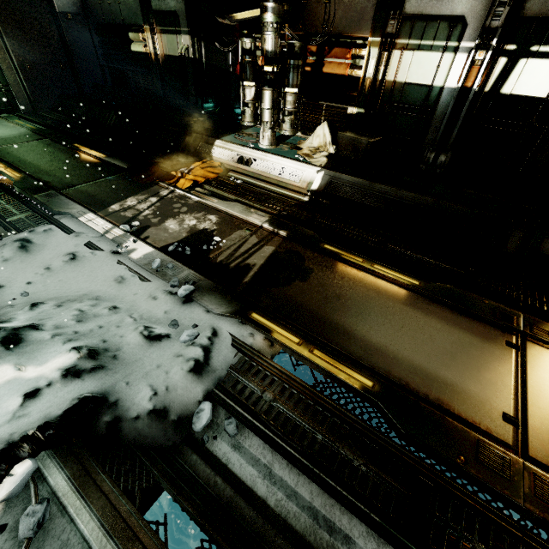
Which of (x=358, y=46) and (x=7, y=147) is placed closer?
(x=358, y=46)

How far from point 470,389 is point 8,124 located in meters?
12.7

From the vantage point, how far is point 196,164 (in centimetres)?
629

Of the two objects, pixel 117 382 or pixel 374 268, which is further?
pixel 374 268

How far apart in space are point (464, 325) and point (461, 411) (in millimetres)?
1100

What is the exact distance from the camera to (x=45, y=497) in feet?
4.66

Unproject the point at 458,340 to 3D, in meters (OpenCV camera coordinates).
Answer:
(1.96, 0.70, 2.93)

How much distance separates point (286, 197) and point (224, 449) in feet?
14.5

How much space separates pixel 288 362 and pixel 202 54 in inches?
358

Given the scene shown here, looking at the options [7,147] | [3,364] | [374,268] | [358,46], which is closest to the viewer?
[3,364]

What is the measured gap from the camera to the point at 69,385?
1.88m

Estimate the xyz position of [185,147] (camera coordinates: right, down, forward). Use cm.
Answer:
(-227, -323, 702)

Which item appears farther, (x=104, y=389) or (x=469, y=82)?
(x=469, y=82)

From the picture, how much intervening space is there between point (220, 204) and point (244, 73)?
3020 mm

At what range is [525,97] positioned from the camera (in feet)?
15.3

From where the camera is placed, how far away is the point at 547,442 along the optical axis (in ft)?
7.18

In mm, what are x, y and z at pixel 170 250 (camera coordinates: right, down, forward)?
(-1463, -343, 3854)

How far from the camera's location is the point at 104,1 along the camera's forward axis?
8.81 m

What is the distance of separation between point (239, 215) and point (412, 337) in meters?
3.18

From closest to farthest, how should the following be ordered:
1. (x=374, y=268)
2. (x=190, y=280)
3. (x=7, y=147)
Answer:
(x=190, y=280)
(x=374, y=268)
(x=7, y=147)

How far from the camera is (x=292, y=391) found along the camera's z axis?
2.40 meters

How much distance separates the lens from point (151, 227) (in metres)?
4.30

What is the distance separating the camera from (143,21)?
328 inches
